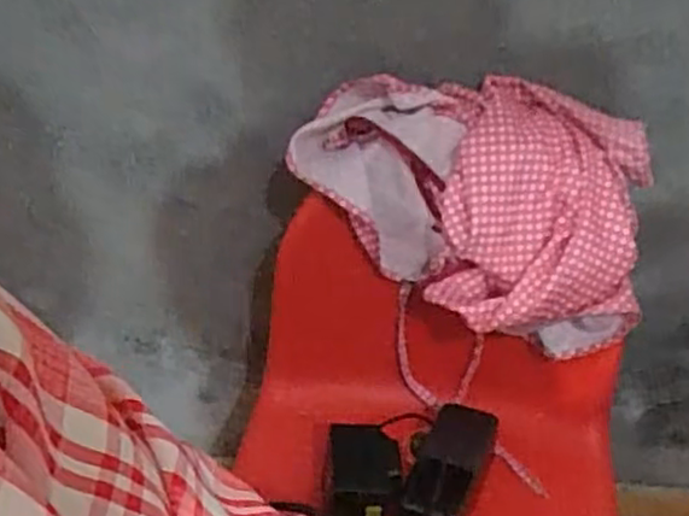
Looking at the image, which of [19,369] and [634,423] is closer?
[19,369]

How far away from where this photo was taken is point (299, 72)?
753 millimetres

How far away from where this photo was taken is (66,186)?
0.854 metres

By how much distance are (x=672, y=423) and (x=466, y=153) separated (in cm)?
53.8

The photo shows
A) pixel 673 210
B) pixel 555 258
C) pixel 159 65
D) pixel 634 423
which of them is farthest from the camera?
pixel 634 423

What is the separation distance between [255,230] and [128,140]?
160 millimetres

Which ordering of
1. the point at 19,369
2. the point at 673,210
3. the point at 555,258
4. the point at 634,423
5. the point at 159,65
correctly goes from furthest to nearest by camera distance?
the point at 634,423, the point at 673,210, the point at 159,65, the point at 555,258, the point at 19,369

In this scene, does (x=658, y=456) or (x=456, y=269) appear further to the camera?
(x=658, y=456)

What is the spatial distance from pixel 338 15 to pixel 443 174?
172 mm

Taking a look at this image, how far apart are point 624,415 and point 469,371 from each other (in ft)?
1.095

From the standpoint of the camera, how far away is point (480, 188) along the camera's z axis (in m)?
0.689

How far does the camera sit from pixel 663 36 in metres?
0.740

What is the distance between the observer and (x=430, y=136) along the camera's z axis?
0.706 meters

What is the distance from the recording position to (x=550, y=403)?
2.515 ft

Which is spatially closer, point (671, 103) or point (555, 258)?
point (555, 258)

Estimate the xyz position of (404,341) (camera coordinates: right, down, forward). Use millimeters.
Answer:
(58, 81, 801)

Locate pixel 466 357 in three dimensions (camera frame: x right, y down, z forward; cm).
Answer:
(11.6, 9.5, 78.6)

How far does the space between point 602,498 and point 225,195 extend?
1.552 feet

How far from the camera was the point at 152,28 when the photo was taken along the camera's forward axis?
733 millimetres

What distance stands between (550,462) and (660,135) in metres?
0.333

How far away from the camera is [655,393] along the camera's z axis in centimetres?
98.9

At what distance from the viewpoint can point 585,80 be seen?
0.778 m

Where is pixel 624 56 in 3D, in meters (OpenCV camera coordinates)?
(0.258, -0.186, 0.759)
